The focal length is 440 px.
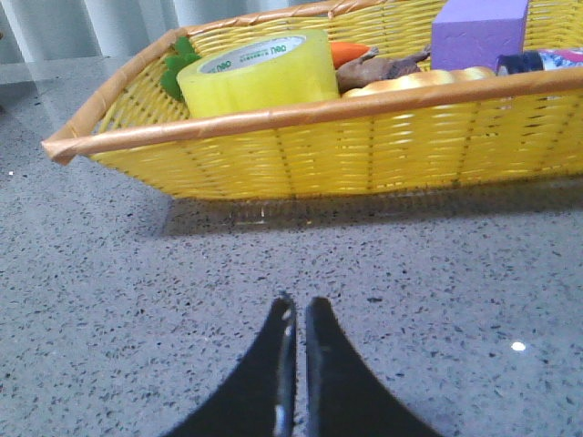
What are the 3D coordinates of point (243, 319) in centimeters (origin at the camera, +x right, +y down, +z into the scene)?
(-2.2, 4.7, 19.2)

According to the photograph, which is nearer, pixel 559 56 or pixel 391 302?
pixel 391 302

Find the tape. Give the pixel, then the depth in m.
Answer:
(260,74), 0.280 m

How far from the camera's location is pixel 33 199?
1.014 ft

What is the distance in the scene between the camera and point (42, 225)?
279 millimetres

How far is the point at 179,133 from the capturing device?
0.207 meters

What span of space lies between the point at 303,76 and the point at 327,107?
109mm

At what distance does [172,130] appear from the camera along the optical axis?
8.14 inches

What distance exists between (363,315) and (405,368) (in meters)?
0.029

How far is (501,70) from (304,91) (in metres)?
0.122

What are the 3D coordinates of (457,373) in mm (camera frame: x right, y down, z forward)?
(57, 58, 158)

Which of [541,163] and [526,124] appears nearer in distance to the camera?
[526,124]

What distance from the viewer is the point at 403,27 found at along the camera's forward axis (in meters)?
0.429

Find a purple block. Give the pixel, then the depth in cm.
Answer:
[478,31], 32.2 cm

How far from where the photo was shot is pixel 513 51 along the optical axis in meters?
0.319

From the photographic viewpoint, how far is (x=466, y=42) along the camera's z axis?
32.9 cm

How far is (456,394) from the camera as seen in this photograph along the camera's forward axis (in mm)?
152

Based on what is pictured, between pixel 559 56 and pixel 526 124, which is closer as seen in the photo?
pixel 526 124
